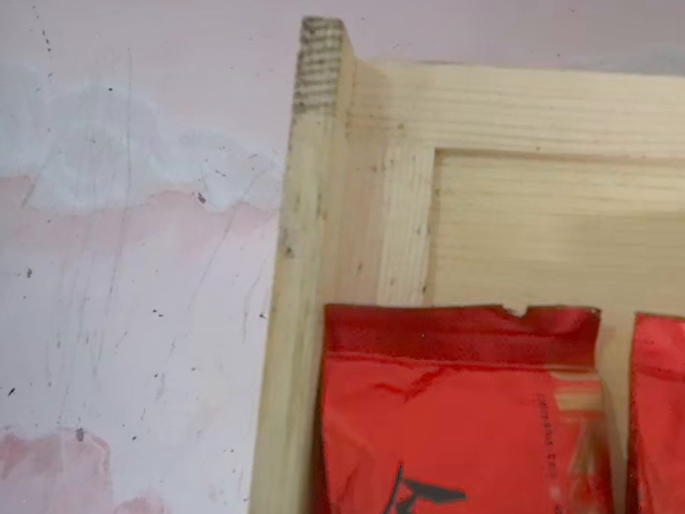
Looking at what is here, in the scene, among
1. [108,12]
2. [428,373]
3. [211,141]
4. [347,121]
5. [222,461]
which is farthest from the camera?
[108,12]

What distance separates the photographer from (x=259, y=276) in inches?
14.22

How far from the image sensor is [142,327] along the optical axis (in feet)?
1.207

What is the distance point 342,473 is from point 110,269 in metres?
0.300

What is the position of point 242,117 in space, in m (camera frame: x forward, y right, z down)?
(0.379, -0.052, -0.075)

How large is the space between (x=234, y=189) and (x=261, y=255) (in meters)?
0.039

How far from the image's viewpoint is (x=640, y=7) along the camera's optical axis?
34.9cm

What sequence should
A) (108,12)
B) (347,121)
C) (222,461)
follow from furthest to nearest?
(108,12) > (222,461) > (347,121)

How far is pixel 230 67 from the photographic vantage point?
38.6 cm

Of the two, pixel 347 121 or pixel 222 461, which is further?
pixel 222 461

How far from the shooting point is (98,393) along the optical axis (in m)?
0.366

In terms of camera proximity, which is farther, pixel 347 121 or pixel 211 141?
pixel 211 141

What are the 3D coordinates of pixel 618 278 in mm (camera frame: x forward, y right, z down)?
(125, 58, 4)

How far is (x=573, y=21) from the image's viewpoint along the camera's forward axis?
0.355 m

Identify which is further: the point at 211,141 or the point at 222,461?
the point at 211,141

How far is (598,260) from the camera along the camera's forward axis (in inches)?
4.98

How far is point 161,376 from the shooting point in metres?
0.361

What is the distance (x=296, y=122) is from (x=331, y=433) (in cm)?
5.4

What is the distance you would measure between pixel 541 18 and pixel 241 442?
0.279 metres

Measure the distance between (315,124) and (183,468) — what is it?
26.9 centimetres

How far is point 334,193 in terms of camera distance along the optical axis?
126 millimetres

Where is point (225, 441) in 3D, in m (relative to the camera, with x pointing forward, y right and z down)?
(0.349, -0.055, 0.088)

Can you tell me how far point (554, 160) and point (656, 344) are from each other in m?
0.047
